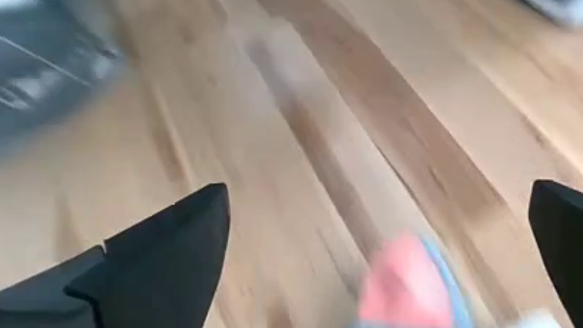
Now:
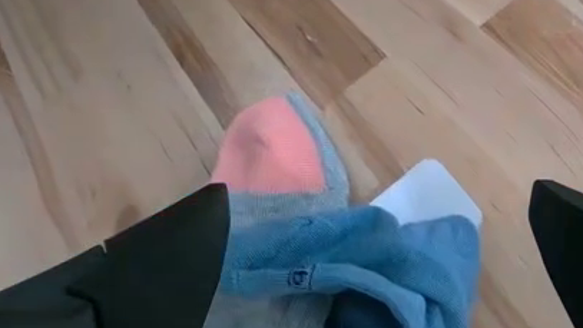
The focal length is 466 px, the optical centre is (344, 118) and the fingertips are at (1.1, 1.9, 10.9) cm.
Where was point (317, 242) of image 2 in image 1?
out of view
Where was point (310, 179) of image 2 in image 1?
[440, 320]
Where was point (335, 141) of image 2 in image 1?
[459, 280]
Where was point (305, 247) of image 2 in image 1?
out of view
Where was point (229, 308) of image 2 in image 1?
out of view
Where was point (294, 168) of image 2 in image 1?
[427, 307]
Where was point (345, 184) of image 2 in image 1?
[469, 324]
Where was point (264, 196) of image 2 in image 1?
out of view
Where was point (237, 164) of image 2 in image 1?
[381, 300]
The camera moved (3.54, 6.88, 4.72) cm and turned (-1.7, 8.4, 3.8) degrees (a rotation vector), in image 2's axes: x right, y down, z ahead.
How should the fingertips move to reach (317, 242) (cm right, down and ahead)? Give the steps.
In image 1: out of view, so can't triangulate
Depth ≈ 16.3 cm
Right of the camera = (x - centre x) · depth / focal length = (317 - 344) · 16.3 / 466 = -0.9 cm
Down from the camera = (y - centre y) · depth / focal length = (242 - 118) · 16.3 / 466 = 4.3 cm
Offset = (right, down, depth) - fingertips = (-0.9, 4.3, 16.3) - (1.1, 1.9, 10.9) = (-2.0, 2.4, 5.4) cm
Would closing now pinch that exact spot? no
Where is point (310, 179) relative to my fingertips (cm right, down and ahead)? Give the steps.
In image 1: (440, 320)
Lens distortion: small
Without the rotation = (440, 320) rotated by (1.7, -8.4, -3.8) degrees = (382, 295)
Parallax in y = 295 - 179 = 116 px
Pixels from centre = 295 - 118 = 177 px
Depth = (focal length · move down - pixels from centre · move ahead) / parallax = (466 · 6.88 - 177 · 4.72) / 116 = (3206.08 - 835.44) / 116 = 2370.64 / 116 = 20.4 cm
Right of the camera = (x - centre x) · depth / focal length = (310 - 344) · 20.4 / 466 = -1.5 cm
Down from the camera = (y - centre y) · depth / focal length = (179 - 118) · 20.4 / 466 = 2.7 cm
Offset = (right, down, depth) - fingertips = (-1.5, 2.7, 20.4) - (1.1, 1.9, 10.9) = (-2.6, 0.8, 9.5) cm
Would closing now pinch that exact spot? no
